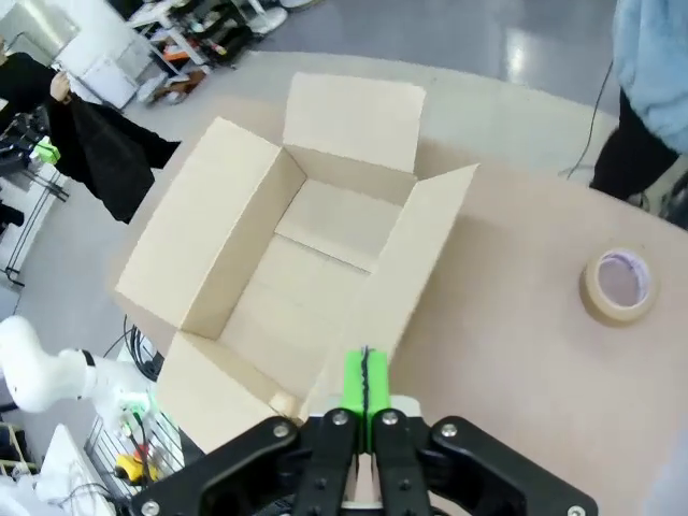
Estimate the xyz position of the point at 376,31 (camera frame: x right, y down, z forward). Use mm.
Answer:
(207, -1535, 2178)

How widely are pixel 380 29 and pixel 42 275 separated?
3404 millimetres

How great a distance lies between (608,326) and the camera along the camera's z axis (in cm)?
42.5

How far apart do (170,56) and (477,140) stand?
2.505m

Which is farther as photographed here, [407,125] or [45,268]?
[45,268]

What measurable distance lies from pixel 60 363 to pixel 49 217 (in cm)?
345.6

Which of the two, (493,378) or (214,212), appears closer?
(493,378)

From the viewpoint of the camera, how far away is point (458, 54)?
1853 millimetres

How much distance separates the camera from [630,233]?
0.453 m

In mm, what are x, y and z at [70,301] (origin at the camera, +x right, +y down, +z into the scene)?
(-2050, 257, 2351)

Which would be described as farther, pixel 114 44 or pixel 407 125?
pixel 114 44

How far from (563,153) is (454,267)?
1294 millimetres

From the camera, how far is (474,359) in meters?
0.487

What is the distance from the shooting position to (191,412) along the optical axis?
19.67 inches

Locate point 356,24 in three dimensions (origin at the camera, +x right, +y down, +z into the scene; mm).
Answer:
(78, -1680, 2294)

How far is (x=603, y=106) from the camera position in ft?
4.686

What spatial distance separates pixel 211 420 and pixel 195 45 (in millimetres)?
2954

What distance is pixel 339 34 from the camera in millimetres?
2312

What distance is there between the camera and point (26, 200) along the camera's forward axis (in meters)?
2.748

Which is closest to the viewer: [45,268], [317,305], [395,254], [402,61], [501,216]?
[395,254]

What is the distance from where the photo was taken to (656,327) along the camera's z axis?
397 millimetres

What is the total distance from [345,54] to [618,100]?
1633 millimetres

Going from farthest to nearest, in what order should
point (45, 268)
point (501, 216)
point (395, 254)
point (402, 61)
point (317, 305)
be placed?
point (45, 268)
point (402, 61)
point (317, 305)
point (501, 216)
point (395, 254)
